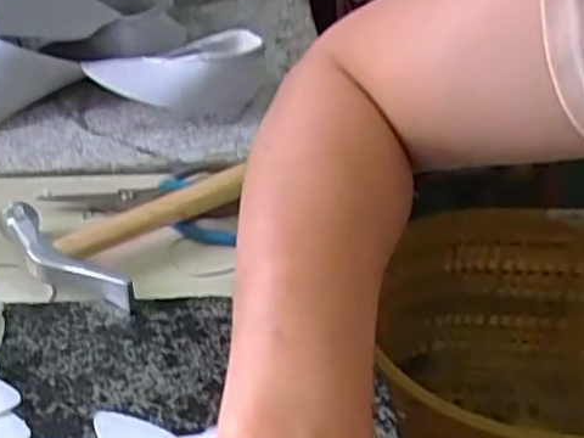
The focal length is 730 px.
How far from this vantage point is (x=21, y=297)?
0.48m

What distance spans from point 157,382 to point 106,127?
0.31 m

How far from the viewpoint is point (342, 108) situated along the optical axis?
1.118 ft

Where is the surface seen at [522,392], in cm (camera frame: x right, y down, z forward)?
(37.0, 29.3, 132.6)

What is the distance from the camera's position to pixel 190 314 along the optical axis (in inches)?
17.46

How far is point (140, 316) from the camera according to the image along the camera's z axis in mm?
437

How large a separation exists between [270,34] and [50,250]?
360 mm

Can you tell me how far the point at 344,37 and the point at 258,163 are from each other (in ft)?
0.23

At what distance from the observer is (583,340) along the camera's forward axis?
4.340 ft

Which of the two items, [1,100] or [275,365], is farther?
[1,100]

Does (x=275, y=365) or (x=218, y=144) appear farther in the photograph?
(x=218, y=144)

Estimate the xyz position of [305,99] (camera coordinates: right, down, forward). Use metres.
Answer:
(0.004, -0.055, 0.358)

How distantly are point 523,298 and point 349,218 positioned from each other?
3.461 feet

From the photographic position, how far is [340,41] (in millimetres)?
358

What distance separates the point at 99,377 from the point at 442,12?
247mm

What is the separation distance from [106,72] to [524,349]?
3.101ft

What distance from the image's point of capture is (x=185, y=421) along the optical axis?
1.247 feet

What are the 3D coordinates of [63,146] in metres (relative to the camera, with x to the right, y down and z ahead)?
(-0.195, -0.064, 0.615)

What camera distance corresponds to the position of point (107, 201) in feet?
1.81

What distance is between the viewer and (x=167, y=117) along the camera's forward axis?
0.63 meters
